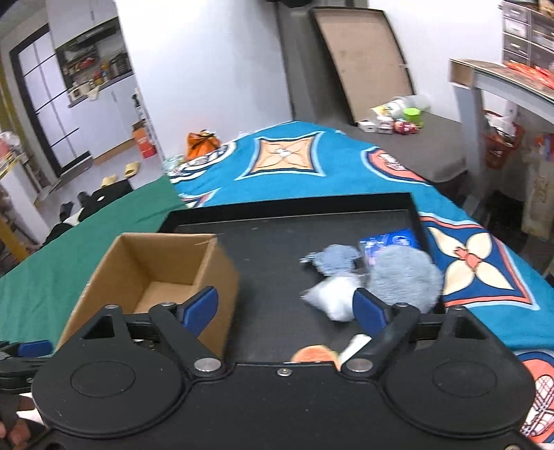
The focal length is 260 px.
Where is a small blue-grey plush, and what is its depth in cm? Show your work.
Pixel: (332, 260)
Opposite edges: (312, 263), (361, 255)
Size in the image = √((361 - 312)² + (263 - 255)²) = 50 px
True size ≈ 6.2 cm
Distance from the camera = focal length · true size / size in the image = 260 · 6.2 / 50 = 32.2 cm
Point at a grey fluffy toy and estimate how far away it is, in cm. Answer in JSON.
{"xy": [405, 277], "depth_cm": 21.2}
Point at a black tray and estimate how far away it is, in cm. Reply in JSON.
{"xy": [277, 249], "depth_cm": 35.9}
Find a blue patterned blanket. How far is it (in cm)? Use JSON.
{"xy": [312, 163], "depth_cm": 51.4}
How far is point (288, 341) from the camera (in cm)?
26.0
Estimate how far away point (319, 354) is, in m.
0.218
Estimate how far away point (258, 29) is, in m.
1.208
